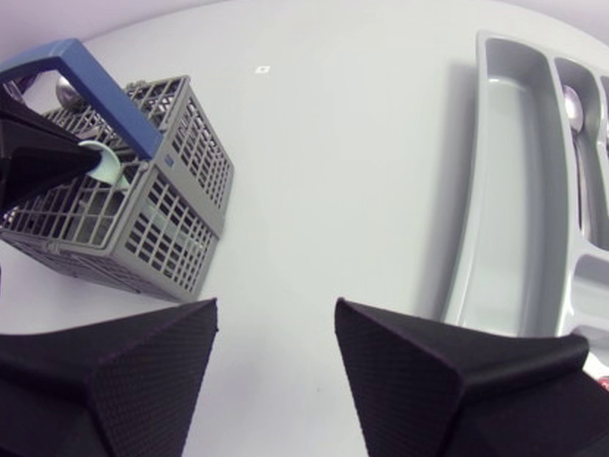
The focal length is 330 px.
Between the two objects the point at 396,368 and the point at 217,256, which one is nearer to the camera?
the point at 396,368

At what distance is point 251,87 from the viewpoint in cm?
38.5

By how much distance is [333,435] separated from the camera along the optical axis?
20.0cm

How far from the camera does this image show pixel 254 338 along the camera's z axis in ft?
0.801

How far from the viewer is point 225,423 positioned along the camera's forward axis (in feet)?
0.707

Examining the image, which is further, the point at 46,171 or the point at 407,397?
the point at 46,171

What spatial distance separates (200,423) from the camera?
0.218 m

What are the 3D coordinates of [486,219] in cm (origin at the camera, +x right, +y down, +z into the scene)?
(15.2, -0.6, 25.0)

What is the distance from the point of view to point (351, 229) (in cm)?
27.2

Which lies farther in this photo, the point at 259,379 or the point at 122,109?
the point at 259,379

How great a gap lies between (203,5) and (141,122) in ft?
1.980

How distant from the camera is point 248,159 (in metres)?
0.328

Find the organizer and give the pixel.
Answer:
(484, 193)

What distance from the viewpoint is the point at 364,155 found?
0.999 feet

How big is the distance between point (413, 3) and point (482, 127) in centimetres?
34.1

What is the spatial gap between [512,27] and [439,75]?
21.1cm

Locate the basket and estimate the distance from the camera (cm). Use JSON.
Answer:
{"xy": [140, 209], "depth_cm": 18.1}

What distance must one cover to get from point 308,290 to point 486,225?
15.5 centimetres

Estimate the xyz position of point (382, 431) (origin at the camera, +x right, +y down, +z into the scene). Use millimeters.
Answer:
(23, 56, 79)
